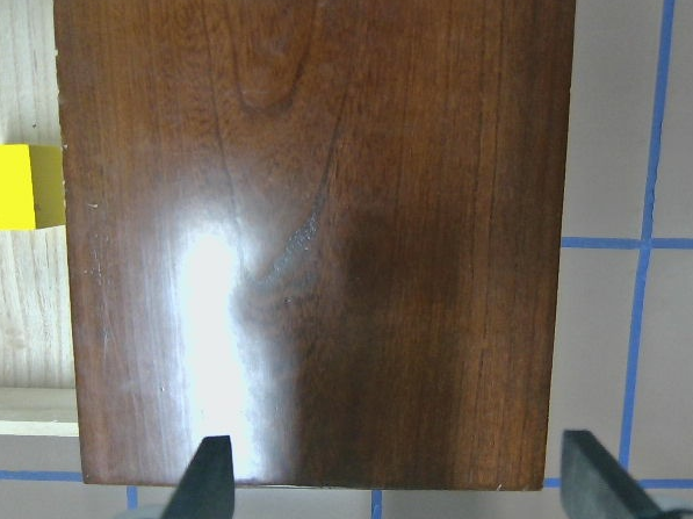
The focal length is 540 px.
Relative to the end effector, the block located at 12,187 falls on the left.
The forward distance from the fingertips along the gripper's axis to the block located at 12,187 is 16 cm.
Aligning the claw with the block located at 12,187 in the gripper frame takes 21 cm left and 8 cm up.
